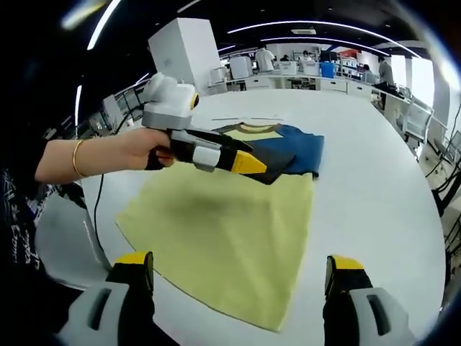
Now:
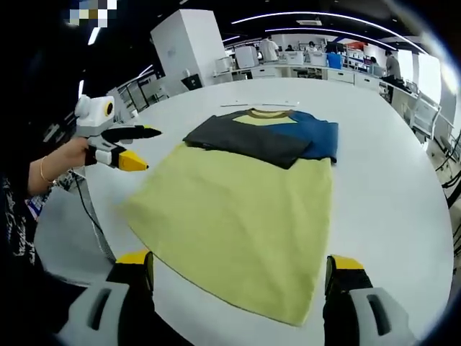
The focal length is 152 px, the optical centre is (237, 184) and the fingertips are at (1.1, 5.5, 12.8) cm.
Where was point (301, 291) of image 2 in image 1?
[279, 298]
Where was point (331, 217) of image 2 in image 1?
[310, 229]
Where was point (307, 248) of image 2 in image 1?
[286, 258]
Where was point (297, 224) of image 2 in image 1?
[277, 236]
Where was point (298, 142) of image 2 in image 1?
[282, 157]
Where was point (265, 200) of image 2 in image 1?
[247, 214]
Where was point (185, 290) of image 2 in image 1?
[170, 294]
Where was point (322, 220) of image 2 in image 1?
[301, 232]
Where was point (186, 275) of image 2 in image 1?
[172, 280]
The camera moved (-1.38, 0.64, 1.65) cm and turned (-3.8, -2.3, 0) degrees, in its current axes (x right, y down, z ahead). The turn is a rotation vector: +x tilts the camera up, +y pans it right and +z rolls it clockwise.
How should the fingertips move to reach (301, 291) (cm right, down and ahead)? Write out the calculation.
Same point in image 1: (279, 298)
Lens distortion: too large to triangulate
Depth ≈ 11.2 cm
Right of the camera ≈ 6.3 cm
Down from the camera ≈ 10.4 cm
From the fingertips = (right, down, depth) - fingertips = (6.3, 10.4, 11.2) - (1.1, 5.5, 12.8) = (5.2, 4.9, -1.6) cm
If I closed now, would that point be between the fingertips? no
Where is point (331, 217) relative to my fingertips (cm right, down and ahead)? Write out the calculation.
Same point in image 1: (310, 229)
Lens distortion: too large to triangulate
Depth ≈ 15.6 cm
Right of the camera ≈ 11.5 cm
Down from the camera ≈ 3.9 cm
From the fingertips = (right, down, depth) - fingertips = (11.5, 3.9, 15.6) - (1.1, 5.5, 12.8) = (10.4, -1.6, 2.8) cm
If I closed now, would that point be between the fingertips? no
